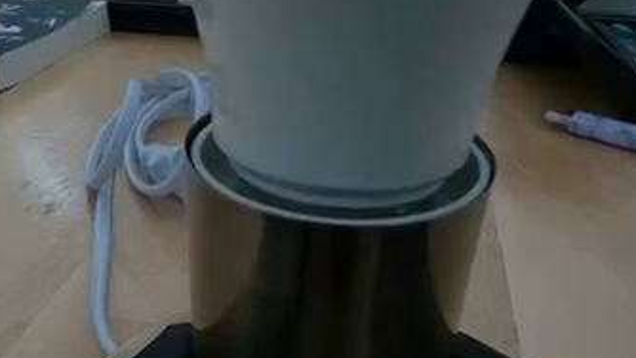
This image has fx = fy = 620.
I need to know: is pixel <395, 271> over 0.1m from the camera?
no
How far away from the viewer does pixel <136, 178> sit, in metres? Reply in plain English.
The depth of pixel <136, 178> is 0.229m.
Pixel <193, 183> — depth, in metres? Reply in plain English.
Seen from the camera, pixel <193, 183> lies at a depth of 0.078m.
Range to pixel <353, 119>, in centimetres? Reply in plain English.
The depth of pixel <353, 119> is 6.8cm.
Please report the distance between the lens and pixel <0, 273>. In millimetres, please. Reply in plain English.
From the viewpoint of this photo, pixel <0, 273> is 174mm away.
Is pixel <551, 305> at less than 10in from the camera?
yes
